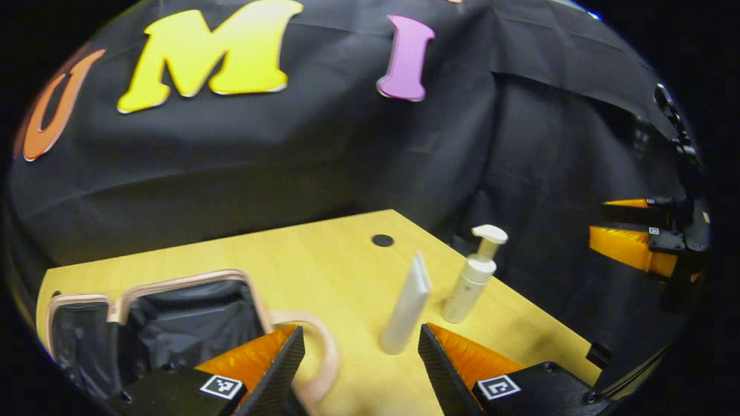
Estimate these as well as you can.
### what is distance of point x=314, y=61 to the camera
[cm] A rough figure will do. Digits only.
39

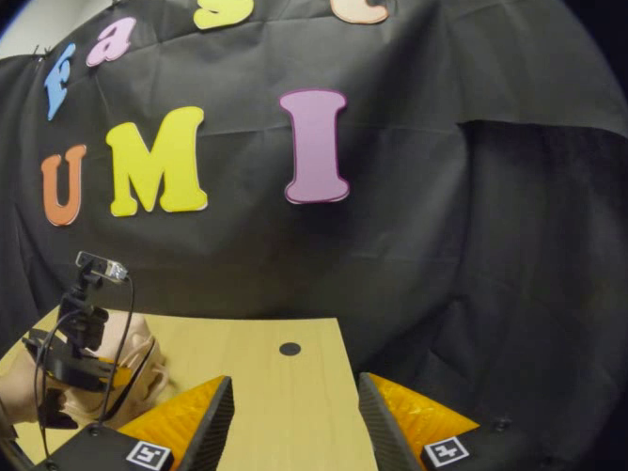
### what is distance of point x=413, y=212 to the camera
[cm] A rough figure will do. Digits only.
83

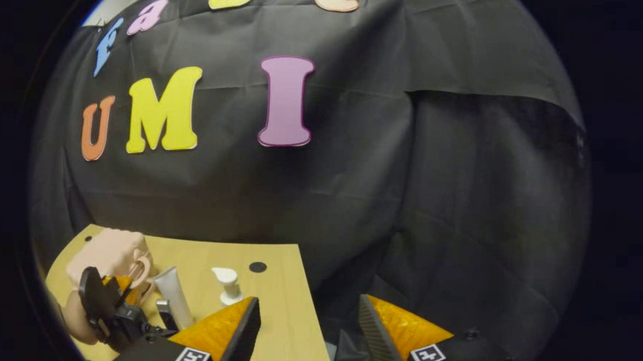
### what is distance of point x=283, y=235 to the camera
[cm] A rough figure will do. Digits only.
86

